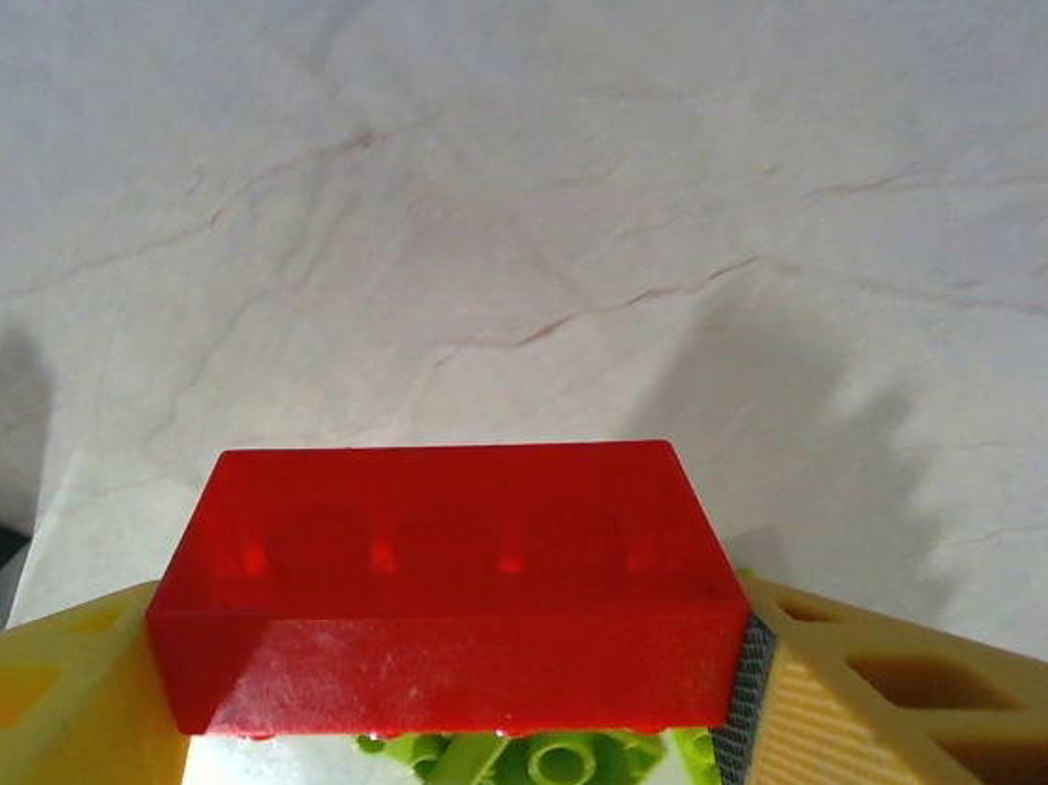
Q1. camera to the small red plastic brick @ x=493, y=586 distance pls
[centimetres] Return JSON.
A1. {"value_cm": 7.9}

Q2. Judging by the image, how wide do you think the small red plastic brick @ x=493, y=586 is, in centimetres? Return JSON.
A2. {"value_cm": 3.2}

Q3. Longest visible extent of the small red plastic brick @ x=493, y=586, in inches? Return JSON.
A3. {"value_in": 2.5}

